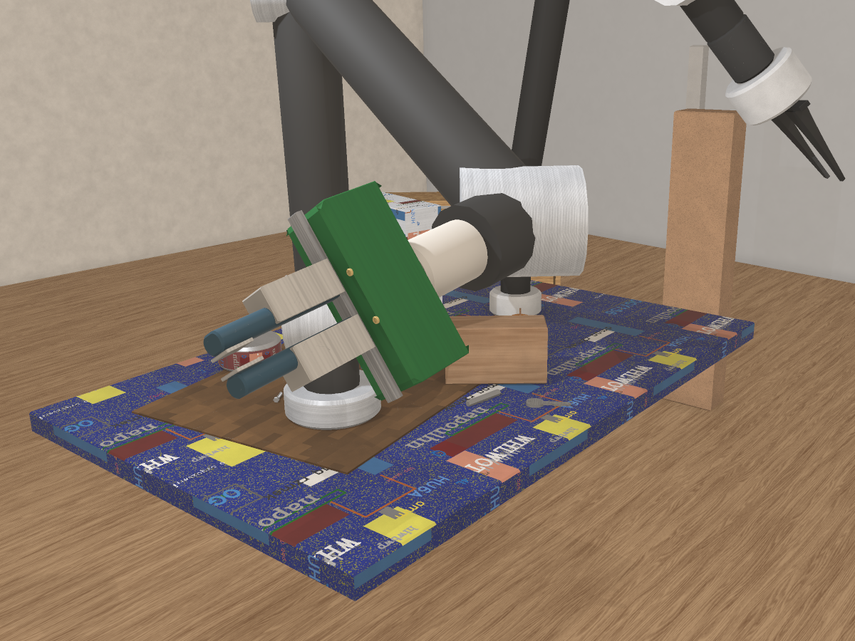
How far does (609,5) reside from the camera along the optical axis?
179.61 inches

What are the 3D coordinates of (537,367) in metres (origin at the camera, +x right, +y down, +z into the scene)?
(0.136, 0.058, 1.139)

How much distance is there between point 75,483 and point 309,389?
1.57m

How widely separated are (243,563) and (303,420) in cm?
108.3

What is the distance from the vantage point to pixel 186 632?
5.815 ft

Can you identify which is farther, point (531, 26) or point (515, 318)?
point (531, 26)

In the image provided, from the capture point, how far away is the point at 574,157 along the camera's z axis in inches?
194.34

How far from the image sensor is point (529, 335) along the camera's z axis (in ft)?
3.69

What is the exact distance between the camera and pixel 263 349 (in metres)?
1.20

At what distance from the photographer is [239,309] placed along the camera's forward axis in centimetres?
379.7

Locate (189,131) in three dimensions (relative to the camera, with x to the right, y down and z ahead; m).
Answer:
(-1.217, -0.966, 4.690)

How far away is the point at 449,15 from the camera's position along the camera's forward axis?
5389 millimetres

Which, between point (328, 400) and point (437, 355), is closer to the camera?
point (437, 355)

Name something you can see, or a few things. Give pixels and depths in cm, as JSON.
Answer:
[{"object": "block", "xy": [501, 350], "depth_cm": 113.3}, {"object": "key", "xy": [541, 403], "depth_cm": 108.3}]

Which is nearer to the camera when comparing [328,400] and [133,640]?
[328,400]

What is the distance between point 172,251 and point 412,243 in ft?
14.32

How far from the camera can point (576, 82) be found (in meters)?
4.82

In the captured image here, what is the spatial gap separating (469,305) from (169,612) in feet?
2.99
